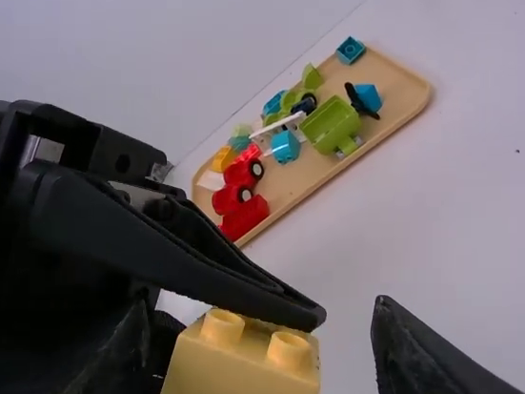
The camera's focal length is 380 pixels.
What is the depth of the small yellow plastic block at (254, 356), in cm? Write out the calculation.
Real size ~ 3.4 cm
Edges: (171, 356), (318, 356)
Size in pixels = 318 - 171 = 147 px
Depth = focal length * real size / size in pixels = 380 * 3.4 / 147 = 8.8 cm
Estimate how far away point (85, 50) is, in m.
0.673
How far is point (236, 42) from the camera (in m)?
0.714
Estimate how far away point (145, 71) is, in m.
0.712
